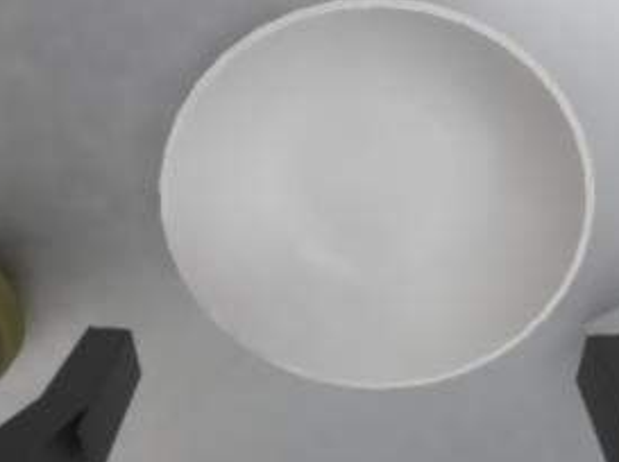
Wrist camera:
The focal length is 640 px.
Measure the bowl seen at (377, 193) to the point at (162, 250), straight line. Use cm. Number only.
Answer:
10.4
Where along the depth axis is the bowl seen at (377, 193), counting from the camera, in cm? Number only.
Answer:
26.5
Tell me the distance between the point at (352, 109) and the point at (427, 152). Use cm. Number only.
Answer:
3.5
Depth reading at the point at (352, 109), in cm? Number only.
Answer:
24.9
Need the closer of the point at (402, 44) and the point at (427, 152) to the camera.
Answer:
point at (402, 44)
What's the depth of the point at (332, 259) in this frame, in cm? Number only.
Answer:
27.9
